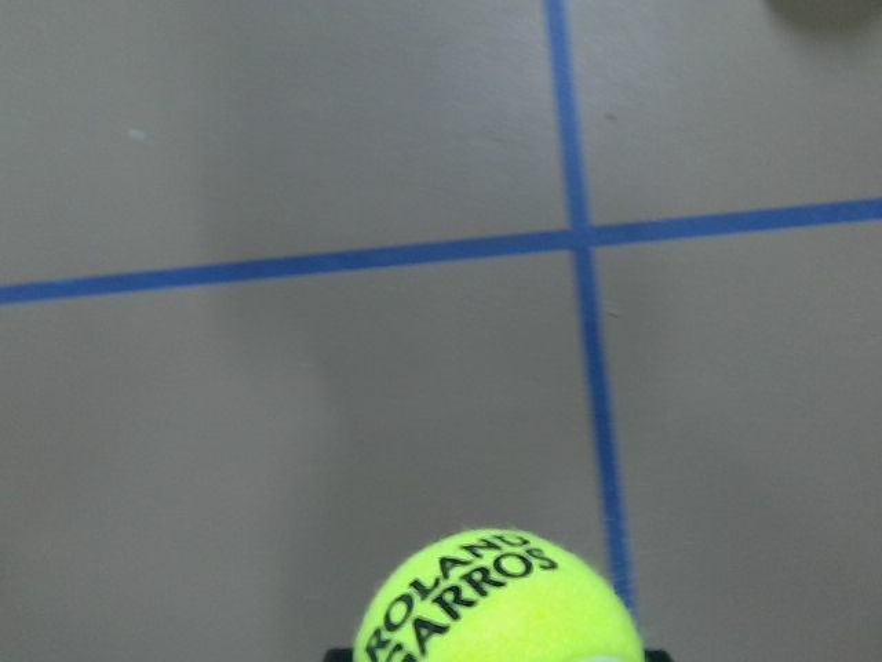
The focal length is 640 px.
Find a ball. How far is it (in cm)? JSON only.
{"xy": [485, 593], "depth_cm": 14.0}
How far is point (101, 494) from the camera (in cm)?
37.6
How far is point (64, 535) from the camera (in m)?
0.377
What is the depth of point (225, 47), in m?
0.378
